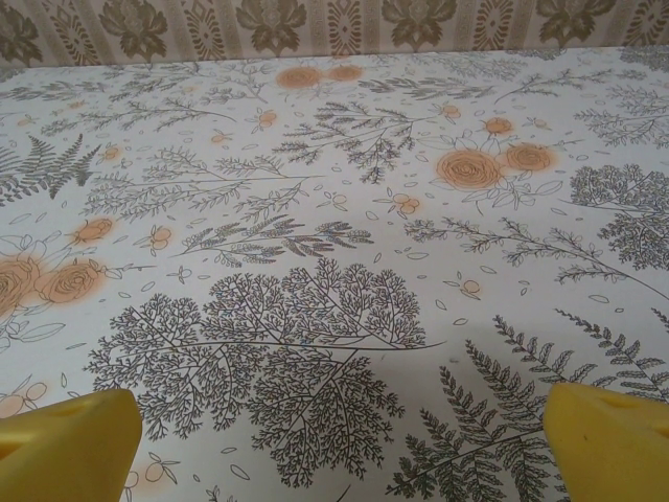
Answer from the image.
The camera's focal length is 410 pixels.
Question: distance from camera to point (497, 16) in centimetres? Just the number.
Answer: 38.2

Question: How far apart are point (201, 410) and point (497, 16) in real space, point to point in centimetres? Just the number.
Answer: 41.4

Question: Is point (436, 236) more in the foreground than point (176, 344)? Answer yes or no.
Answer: No

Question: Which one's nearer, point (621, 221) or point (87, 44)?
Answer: point (621, 221)

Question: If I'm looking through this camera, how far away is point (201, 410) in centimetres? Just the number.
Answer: 17.0

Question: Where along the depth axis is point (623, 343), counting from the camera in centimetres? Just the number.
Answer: 17.8

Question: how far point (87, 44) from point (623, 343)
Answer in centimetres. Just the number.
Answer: 53.0

